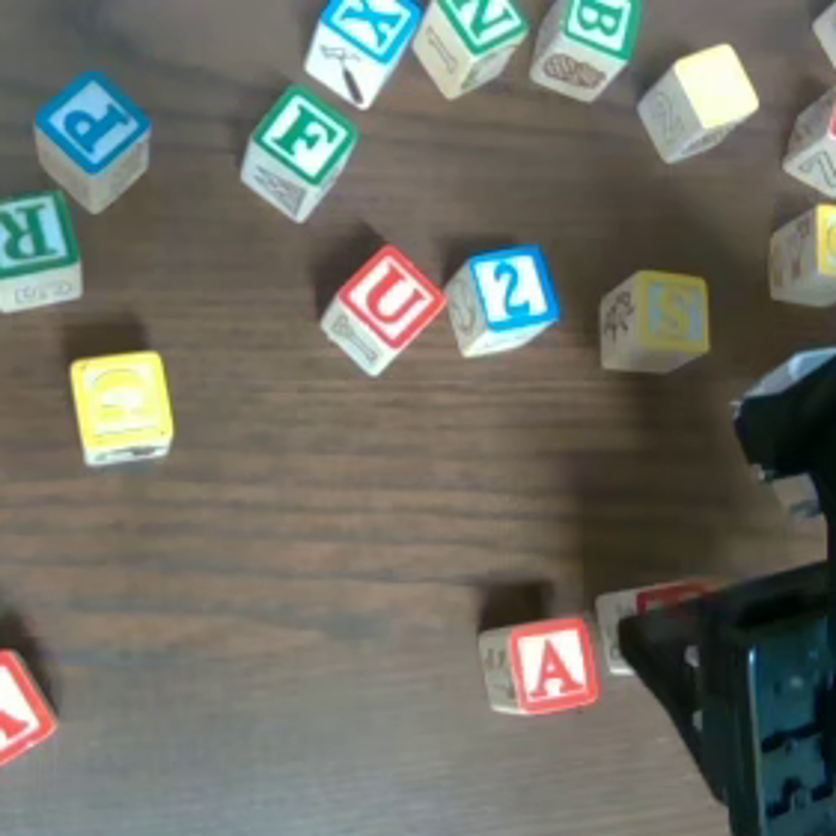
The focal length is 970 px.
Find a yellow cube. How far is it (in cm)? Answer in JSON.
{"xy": [123, 400], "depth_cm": 32.1}
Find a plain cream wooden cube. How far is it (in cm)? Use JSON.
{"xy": [703, 99], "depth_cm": 38.4}
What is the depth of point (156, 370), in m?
0.323
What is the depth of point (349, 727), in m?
0.353
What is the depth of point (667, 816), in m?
0.374
